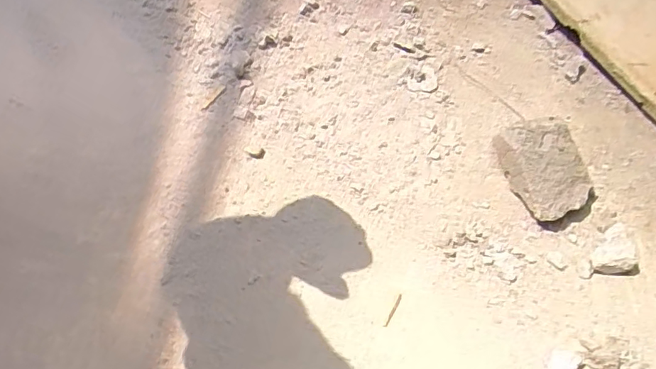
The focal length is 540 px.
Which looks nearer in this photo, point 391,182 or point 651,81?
point 391,182

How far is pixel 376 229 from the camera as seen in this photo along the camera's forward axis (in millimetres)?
517

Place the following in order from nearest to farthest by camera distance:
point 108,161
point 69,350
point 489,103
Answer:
point 69,350, point 108,161, point 489,103

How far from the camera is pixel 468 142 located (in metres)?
0.579

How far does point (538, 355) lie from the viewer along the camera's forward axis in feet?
1.494

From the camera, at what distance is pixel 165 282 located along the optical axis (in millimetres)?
476

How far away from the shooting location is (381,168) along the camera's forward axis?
0.558m

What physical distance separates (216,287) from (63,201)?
0.184 metres

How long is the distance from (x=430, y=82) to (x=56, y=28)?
1.492 feet

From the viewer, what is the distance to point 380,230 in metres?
0.517

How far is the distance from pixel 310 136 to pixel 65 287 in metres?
0.277

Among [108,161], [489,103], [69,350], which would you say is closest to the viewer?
[69,350]

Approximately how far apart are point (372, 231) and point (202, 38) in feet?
1.068

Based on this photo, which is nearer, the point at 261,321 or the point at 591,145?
the point at 261,321

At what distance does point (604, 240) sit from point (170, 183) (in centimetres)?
42.8

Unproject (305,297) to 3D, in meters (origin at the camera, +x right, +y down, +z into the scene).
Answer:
(-0.020, 0.101, 0.476)

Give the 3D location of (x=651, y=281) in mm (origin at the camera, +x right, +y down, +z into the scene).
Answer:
(302, 90, 500)

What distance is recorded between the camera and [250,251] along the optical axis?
0.495 m

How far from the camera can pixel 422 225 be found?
1.702ft

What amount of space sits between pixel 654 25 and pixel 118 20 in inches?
25.90

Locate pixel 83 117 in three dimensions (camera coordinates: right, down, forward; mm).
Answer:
(-263, -72, 575)

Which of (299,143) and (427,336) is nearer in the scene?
(427,336)

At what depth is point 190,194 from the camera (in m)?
0.529
